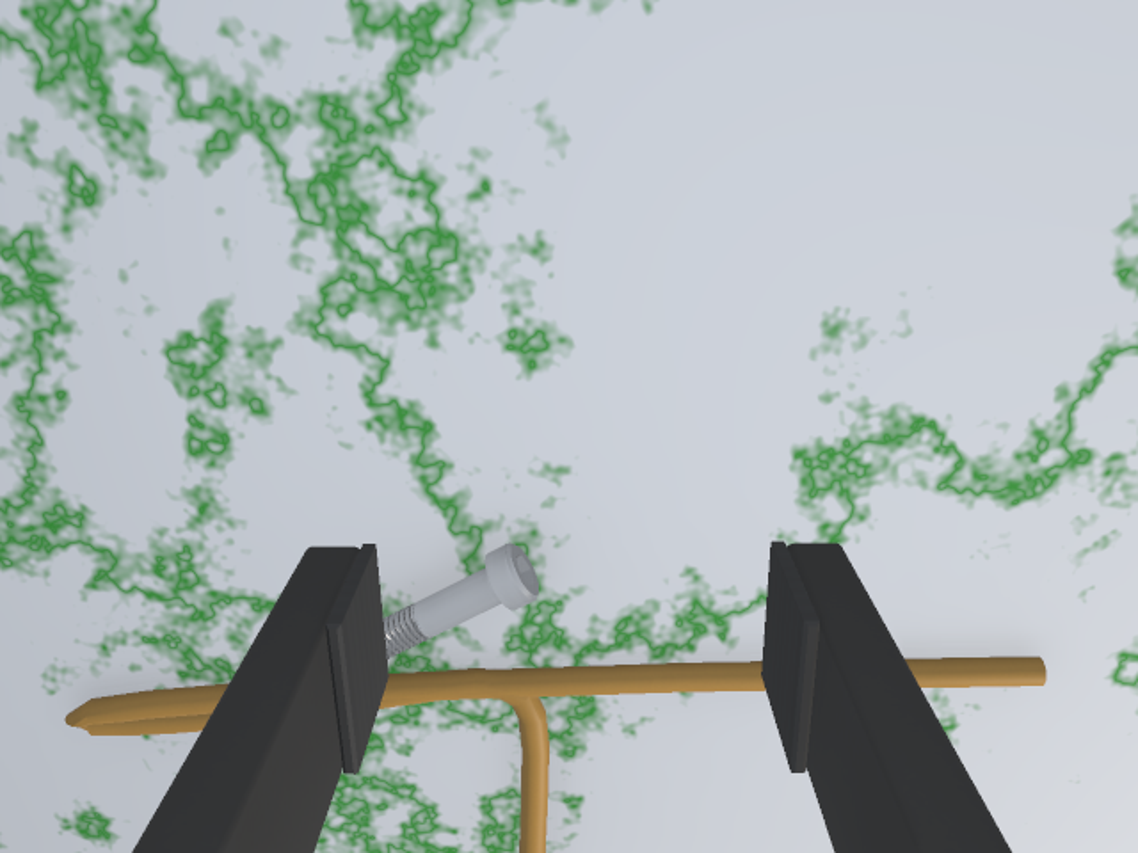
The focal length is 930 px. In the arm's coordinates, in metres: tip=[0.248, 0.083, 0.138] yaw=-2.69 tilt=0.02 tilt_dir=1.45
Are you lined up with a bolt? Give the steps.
Bolt: at (464, 599)
Spot straight below the gripper: (577, 483)
Offset right in the image ≈ -0.022 m
Offset up in the image ≈ -0.020 m
Image right, in the arm's axes = (cos(yaw), sin(yaw)) = (cos(-2.69), sin(-2.69)) = (-0.900, -0.436)
Image up, in the arm's axes = (-sin(yaw), cos(yaw)) = (0.436, -0.900)
Move = offset right × image right + offset up × image up = -0.022 × (-0.900, -0.436) + (-0.020) × (0.436, -0.900) = (0.011, 0.028) m
Target = tip + move = (0.248, 0.083) + (0.011, 0.028) = (0.259, 0.111) m
Distance to move = √(0.011² + 0.028²) = 0.030 m
Lined up (within 0.02 m)? 0.030 ≥ 0.02, so no
